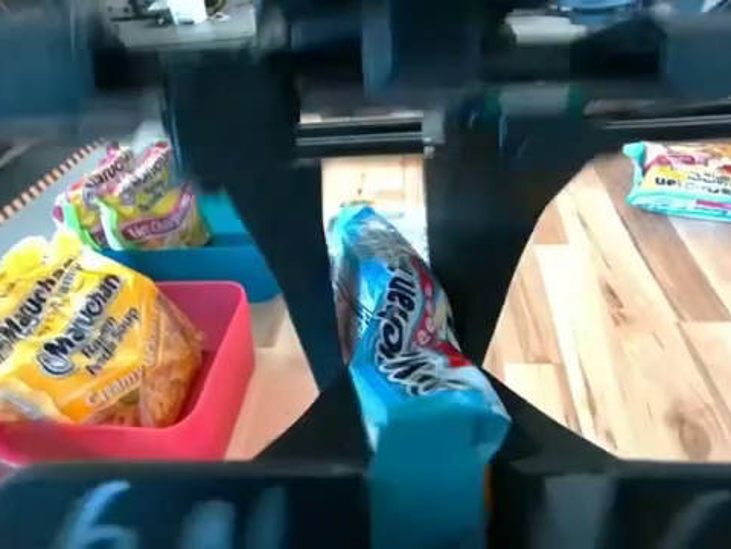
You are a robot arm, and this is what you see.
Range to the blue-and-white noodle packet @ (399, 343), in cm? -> 9.1 centimeters
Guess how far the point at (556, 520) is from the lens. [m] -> 0.049 meters
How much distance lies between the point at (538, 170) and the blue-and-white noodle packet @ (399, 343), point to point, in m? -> 0.055 meters
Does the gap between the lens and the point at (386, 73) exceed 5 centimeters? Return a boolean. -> true
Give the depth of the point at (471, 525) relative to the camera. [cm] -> 6.6 centimeters
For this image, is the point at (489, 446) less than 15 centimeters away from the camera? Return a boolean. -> true
